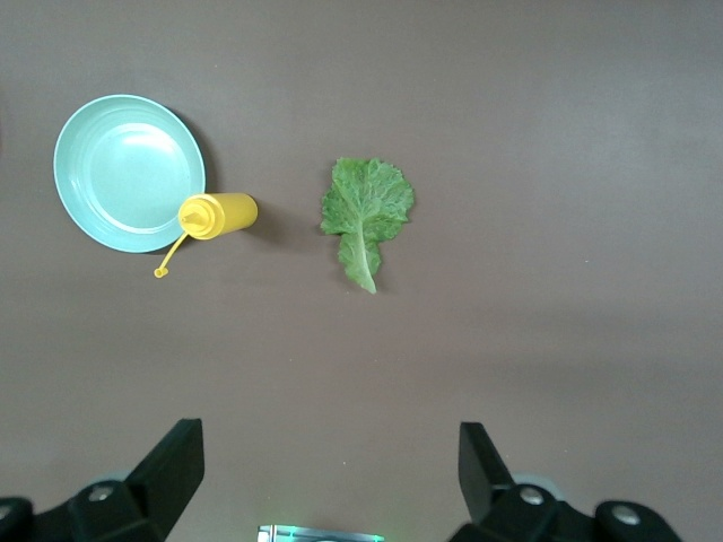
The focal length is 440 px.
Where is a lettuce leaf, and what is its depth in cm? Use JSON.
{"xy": [364, 216], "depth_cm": 56.3}
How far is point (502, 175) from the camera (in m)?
0.56
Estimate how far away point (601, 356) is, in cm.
60.4
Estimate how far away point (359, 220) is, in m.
0.56
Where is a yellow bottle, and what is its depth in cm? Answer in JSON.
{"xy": [220, 213], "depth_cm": 45.0}
